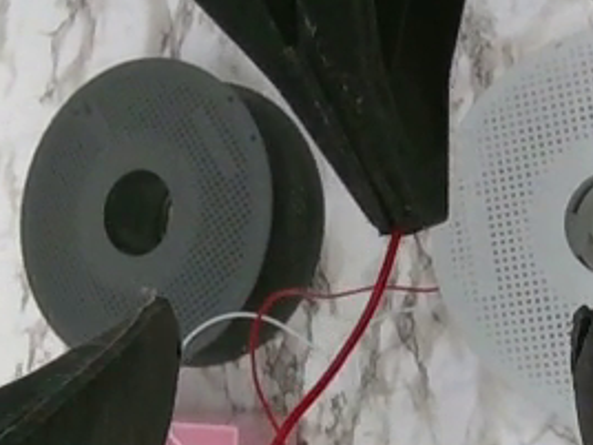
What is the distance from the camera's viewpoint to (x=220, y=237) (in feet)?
1.75

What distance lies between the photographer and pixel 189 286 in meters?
0.54

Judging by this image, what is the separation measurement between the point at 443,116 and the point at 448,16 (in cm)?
1.9

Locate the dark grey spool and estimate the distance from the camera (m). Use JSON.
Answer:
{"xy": [151, 213], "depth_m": 0.612}

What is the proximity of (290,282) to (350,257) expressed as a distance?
42mm

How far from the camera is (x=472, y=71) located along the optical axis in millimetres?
530

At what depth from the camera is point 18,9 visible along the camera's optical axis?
0.74 m

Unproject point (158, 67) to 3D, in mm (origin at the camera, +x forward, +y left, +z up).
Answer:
(570, 86, 99)

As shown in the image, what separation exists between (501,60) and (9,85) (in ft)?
1.36

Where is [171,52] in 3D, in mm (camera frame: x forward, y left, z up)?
(653, 90, 125)

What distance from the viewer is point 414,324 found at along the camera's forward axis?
1.747ft

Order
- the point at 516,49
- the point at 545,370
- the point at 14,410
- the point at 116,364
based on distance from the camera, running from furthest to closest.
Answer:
the point at 516,49
the point at 545,370
the point at 116,364
the point at 14,410

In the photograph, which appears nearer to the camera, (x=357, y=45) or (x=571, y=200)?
(x=357, y=45)

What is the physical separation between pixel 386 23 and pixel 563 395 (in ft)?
1.05

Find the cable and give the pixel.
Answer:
(295,415)

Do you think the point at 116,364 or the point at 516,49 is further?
the point at 516,49

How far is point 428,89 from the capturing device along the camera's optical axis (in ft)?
0.51

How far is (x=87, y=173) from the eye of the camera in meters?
0.59

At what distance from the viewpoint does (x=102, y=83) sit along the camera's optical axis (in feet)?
1.94
